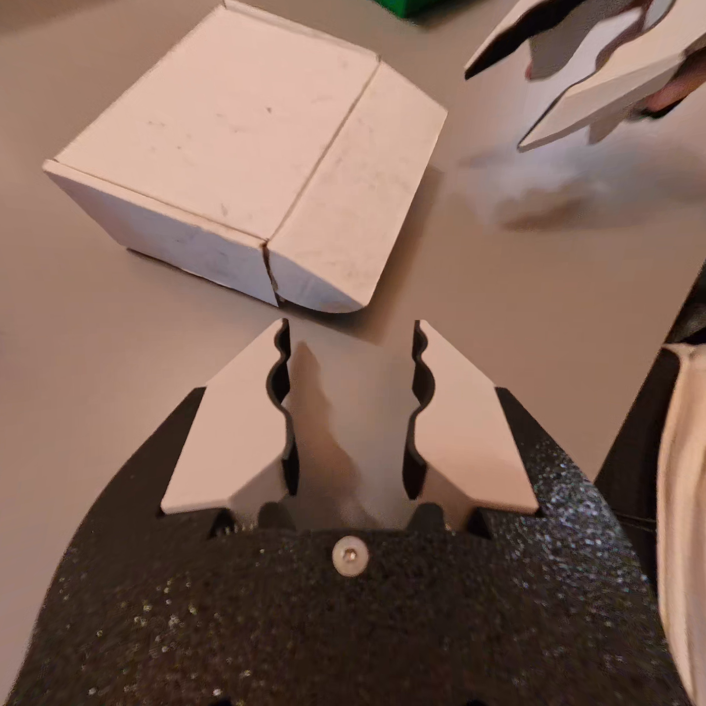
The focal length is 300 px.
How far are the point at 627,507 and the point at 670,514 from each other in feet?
0.078

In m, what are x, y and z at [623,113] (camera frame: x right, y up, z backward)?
(0.154, 0.136, -0.169)

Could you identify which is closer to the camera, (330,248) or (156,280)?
(330,248)

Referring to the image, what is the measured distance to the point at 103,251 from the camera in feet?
0.584

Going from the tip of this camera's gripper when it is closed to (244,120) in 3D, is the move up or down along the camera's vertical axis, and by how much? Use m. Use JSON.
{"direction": "up", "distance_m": 0.102}

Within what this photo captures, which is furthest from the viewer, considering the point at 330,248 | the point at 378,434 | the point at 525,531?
the point at 378,434

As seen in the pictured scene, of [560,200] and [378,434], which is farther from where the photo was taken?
[560,200]

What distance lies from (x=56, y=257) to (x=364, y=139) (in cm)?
19.0

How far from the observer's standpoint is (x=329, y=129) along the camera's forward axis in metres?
0.153

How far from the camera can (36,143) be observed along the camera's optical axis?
0.200 metres

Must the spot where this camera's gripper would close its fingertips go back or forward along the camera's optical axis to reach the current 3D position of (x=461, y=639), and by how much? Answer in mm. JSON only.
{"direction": "back", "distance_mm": 111}

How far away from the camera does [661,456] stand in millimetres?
221

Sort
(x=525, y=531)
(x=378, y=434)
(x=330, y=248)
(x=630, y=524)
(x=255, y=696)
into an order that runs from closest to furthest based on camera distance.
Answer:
(x=255, y=696), (x=525, y=531), (x=330, y=248), (x=378, y=434), (x=630, y=524)

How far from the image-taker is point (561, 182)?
0.776 ft

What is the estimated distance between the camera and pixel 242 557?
0.163ft

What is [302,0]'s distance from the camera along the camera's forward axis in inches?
11.29

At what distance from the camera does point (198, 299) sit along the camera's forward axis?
17.4 centimetres

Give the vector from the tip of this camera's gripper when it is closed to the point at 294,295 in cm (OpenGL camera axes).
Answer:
(-3.0, 1.5, -0.1)

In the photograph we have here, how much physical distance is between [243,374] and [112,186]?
0.359ft

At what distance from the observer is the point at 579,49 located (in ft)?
1.000

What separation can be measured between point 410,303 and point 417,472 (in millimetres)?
132

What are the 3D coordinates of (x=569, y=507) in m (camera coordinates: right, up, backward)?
(0.045, -0.032, -0.061)

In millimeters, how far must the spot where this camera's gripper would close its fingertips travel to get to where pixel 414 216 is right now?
111

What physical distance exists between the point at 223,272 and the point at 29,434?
120 millimetres

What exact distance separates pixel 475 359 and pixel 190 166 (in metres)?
0.179

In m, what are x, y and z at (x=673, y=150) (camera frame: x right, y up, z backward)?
(0.286, 0.181, -0.264)
